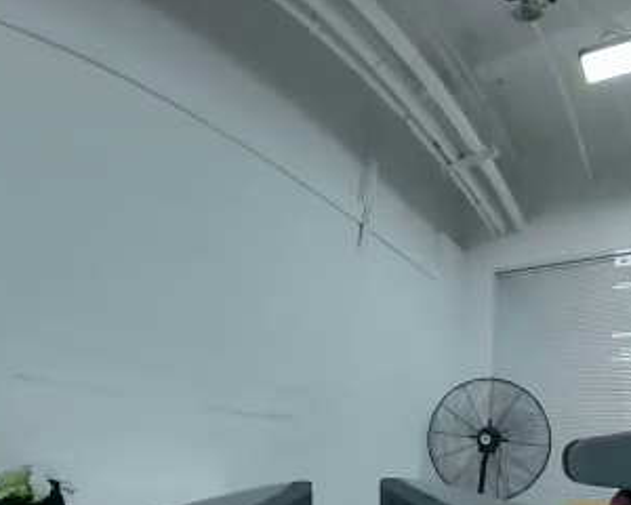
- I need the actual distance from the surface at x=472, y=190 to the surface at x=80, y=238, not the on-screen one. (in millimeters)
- Roughly 2259 mm.
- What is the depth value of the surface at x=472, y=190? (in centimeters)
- Roughly 216.3 cm.
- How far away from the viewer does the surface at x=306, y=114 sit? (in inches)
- Roughly 68.6 in.
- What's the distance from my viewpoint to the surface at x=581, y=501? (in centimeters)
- Roughly 102.2 cm.
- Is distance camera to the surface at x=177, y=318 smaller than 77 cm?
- No.
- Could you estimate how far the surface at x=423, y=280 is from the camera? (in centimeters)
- Roughly 217.4 cm.
